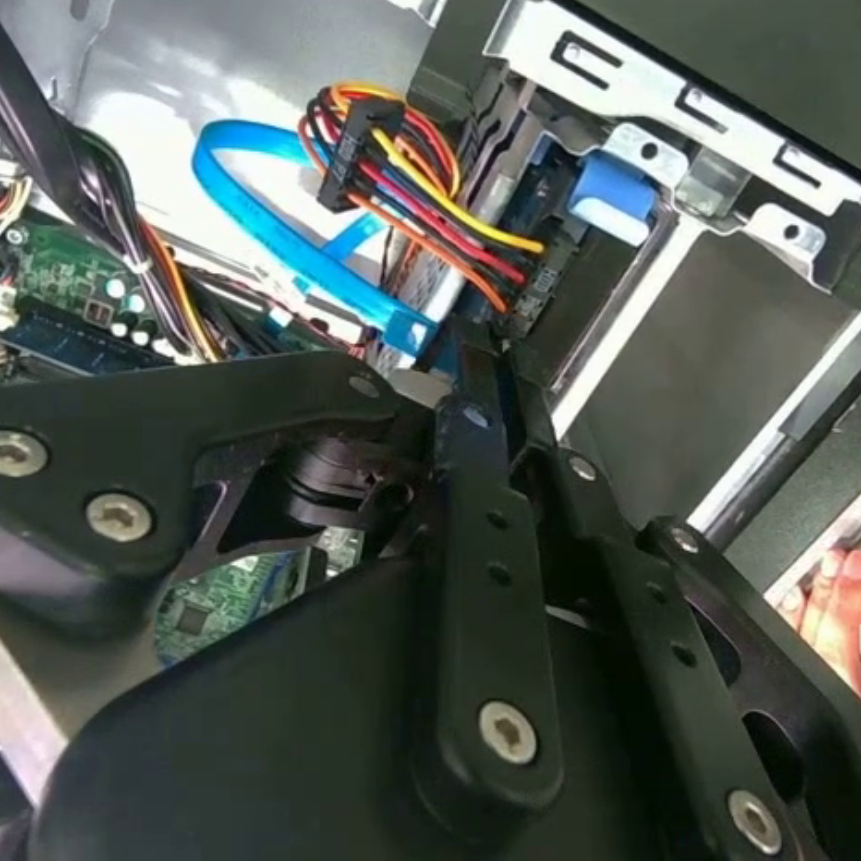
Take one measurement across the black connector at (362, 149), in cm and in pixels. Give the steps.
True size ≈ 2.5 cm
Endpoints: (338, 211), (383, 98)
Size in pixels = sqrt((383 - 338)^2 + (211 - 98)^2) = 122 px
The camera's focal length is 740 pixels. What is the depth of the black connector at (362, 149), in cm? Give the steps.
Depth = focal length * true size / size in pixels = 740 * 2.5 / 122 = 15.2 cm
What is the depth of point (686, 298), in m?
0.267
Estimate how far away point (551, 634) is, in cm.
8.7
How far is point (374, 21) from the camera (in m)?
0.270
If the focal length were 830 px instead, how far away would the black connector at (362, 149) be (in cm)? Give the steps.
Depth = focal length * true size / size in pixels = 830 * 2.5 / 122 = 17.0 cm
